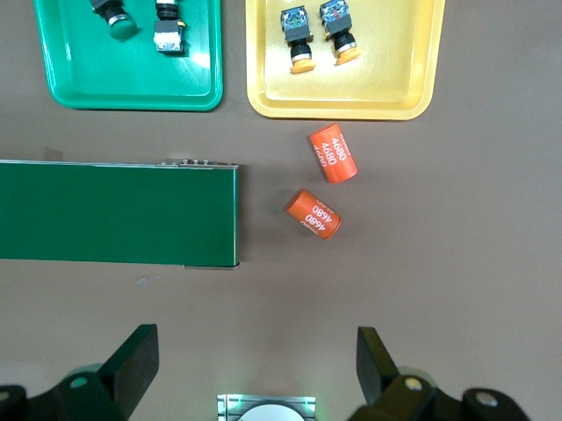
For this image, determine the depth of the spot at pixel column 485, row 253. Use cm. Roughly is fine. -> 58cm
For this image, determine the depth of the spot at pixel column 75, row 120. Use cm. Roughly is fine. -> 52cm
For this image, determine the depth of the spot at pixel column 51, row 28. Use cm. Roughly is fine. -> 47cm
